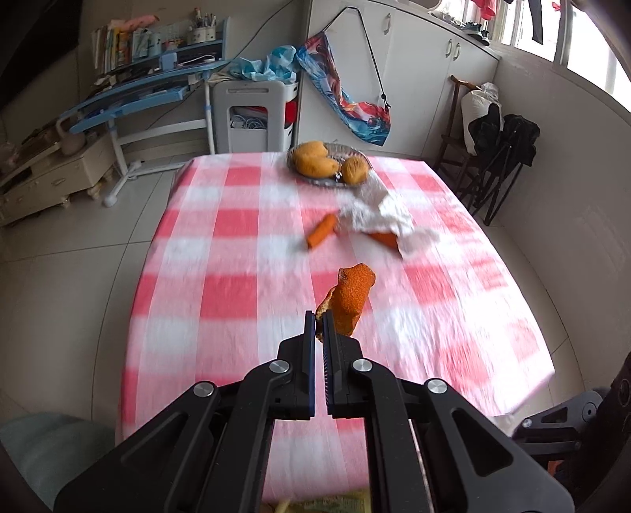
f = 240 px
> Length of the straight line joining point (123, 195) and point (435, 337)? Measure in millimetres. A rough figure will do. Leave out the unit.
1412
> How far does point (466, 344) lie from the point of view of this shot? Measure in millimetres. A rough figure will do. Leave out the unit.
208
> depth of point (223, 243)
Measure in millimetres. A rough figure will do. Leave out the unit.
266
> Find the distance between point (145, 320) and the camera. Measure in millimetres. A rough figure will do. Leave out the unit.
188
